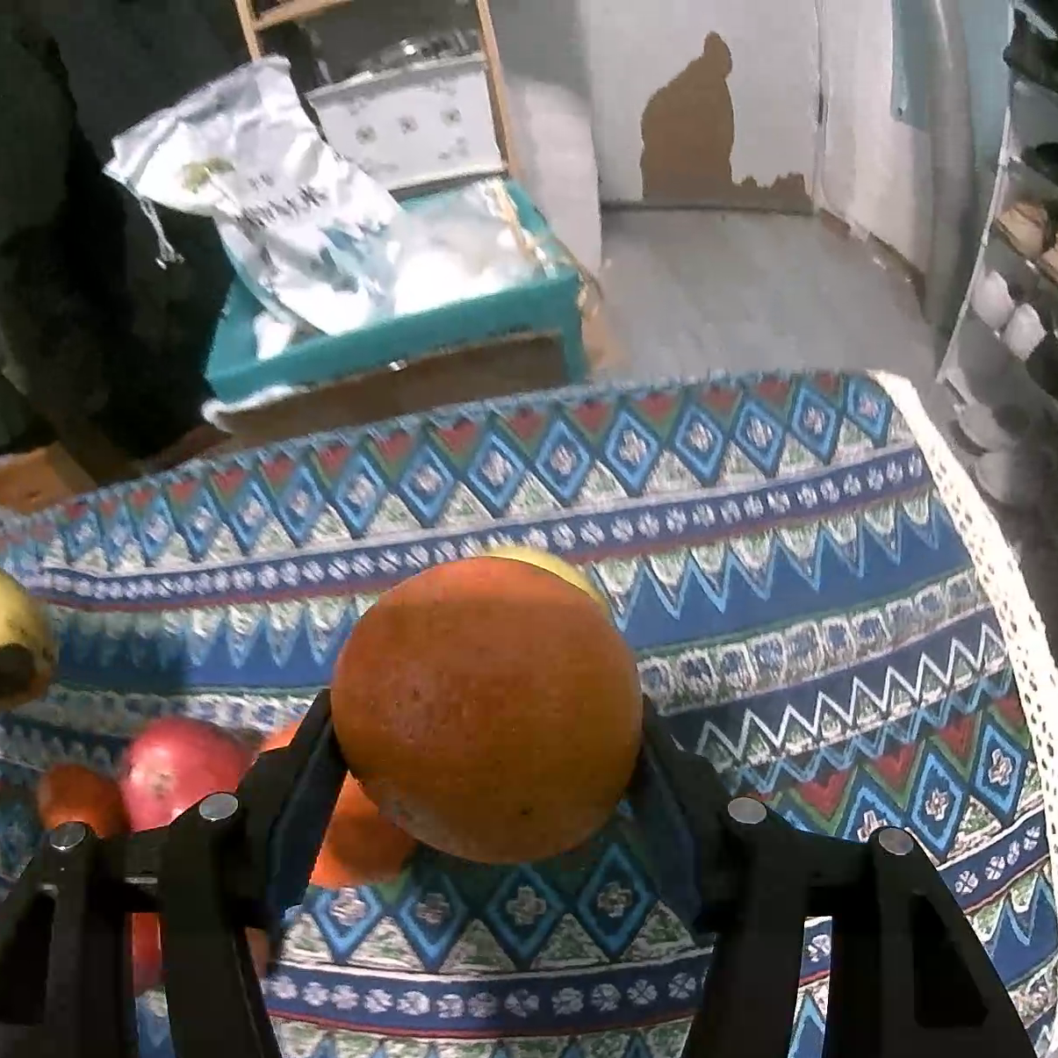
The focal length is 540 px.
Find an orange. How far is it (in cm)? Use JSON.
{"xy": [483, 691], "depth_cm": 8.6}
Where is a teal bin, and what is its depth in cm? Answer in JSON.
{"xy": [546, 303], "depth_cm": 43.1}
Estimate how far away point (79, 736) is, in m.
0.236
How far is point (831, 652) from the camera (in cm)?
20.2
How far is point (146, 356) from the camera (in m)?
0.580
